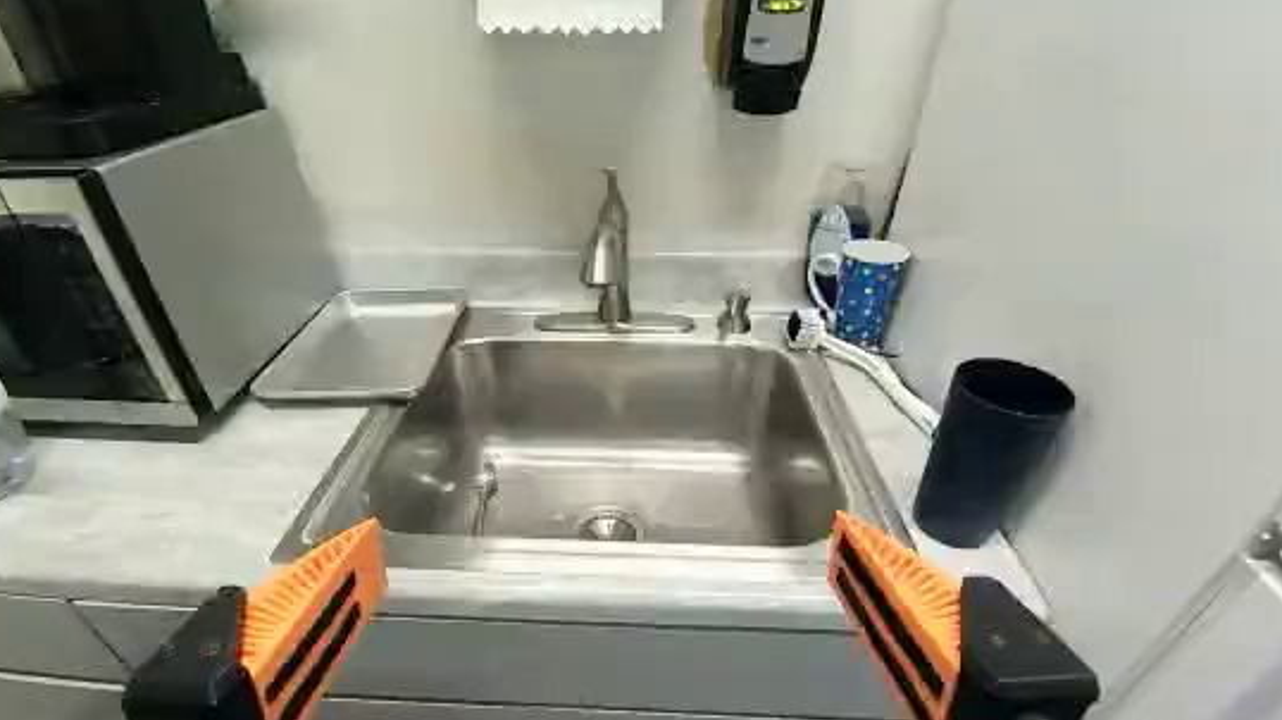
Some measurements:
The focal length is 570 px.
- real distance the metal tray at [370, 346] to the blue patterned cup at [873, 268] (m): 0.751
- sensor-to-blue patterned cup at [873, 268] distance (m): 0.782
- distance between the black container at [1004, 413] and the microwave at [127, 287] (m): 0.835
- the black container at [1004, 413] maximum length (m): 0.183
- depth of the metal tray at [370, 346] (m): 0.895
